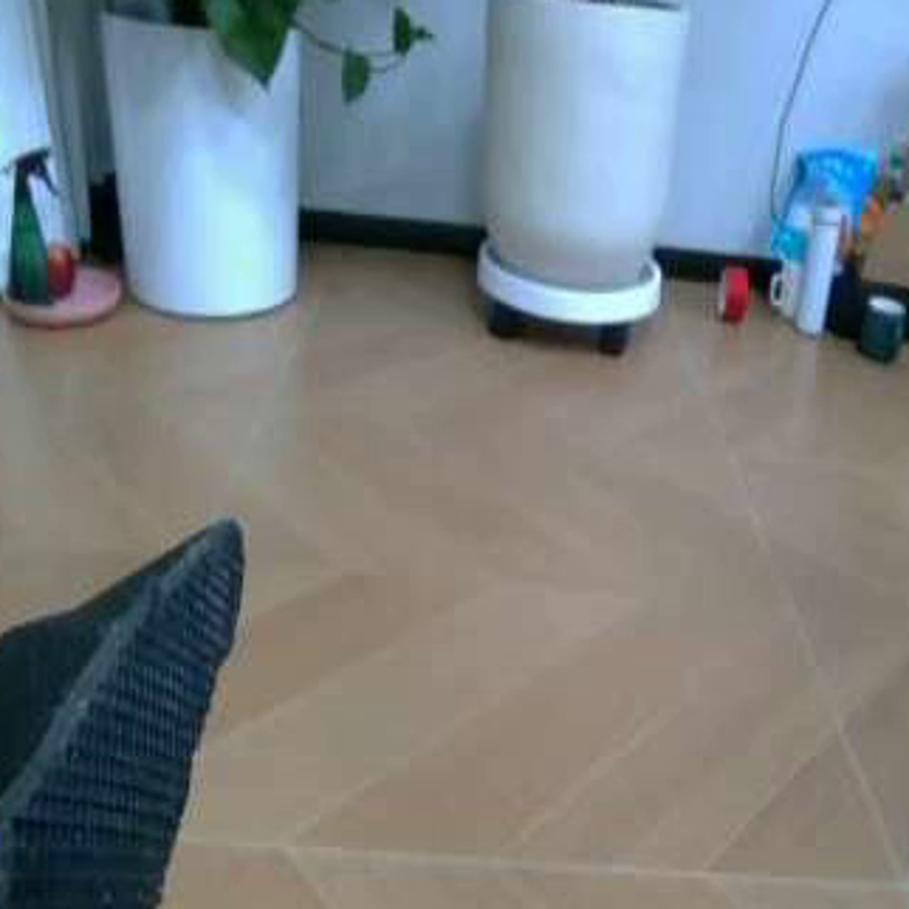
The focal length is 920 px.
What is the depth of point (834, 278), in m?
2.11
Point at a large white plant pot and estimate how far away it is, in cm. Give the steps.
Location: (201, 136)
Opposite edges: (117, 166), (297, 166)
Span in pixels = 297 - 117 = 180 px
Real span ≈ 33.9 cm
Distance from the camera = focal length × real span / span in pixels = 920 × 33.9 / 180 = 173.3 cm
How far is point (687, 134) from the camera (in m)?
2.22
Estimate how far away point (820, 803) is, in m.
0.98
